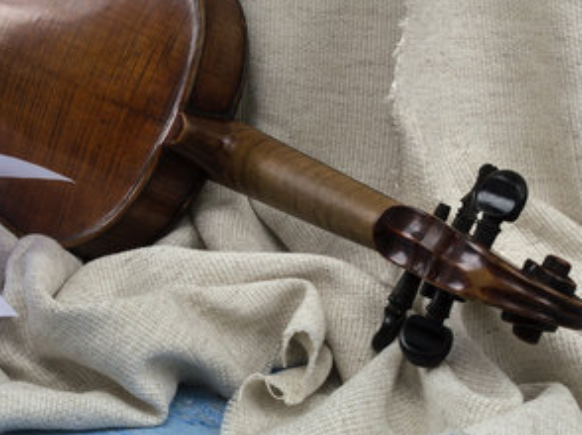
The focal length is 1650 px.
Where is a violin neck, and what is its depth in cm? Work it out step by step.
Location: (282, 176)
Opposite edges: (181, 131), (377, 222)
Apparent size = √((377 − 181)² + (222 − 131)²) = 216 px
True size ≈ 10.5 cm
Distance from the camera = focal length × true size ÷ apparent size = 1650 × 10.5 ÷ 216 = 80.2 cm
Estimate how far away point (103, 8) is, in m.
0.878
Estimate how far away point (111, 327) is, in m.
0.783
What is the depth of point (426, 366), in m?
0.750
